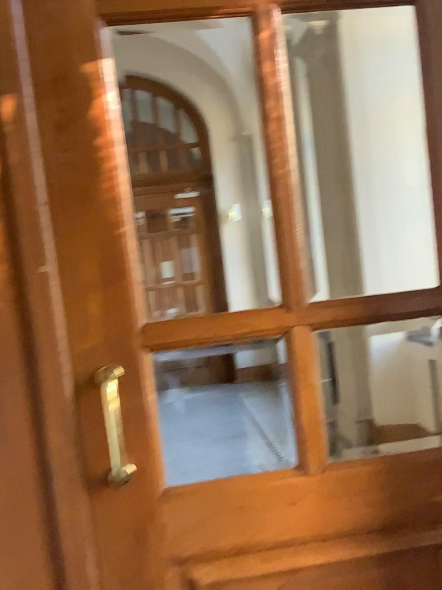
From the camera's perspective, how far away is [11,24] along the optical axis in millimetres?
1455

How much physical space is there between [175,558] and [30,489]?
14.0 inches

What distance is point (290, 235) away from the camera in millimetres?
1562

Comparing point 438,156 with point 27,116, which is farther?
point 438,156

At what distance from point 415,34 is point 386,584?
50.0 inches

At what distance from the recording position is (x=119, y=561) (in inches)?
60.5

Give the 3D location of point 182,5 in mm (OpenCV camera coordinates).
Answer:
(-82, -619, 1523)

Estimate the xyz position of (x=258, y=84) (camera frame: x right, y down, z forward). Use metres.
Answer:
(0.08, -0.46, 1.55)

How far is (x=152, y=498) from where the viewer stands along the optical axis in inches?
60.7

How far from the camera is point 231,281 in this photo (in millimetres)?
2299

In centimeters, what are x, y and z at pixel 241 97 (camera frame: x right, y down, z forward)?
(7, -68, 242)

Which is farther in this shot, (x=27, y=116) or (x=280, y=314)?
(x=280, y=314)

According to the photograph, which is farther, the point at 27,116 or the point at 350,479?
the point at 350,479

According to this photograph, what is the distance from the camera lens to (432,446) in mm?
1604

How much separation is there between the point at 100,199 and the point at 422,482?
974mm

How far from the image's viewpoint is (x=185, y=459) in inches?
61.8

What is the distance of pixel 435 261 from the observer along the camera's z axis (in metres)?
1.60

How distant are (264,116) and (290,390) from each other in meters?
0.61

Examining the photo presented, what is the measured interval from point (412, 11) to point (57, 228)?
928mm

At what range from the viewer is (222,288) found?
1593 millimetres

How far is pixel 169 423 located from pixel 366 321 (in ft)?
1.67
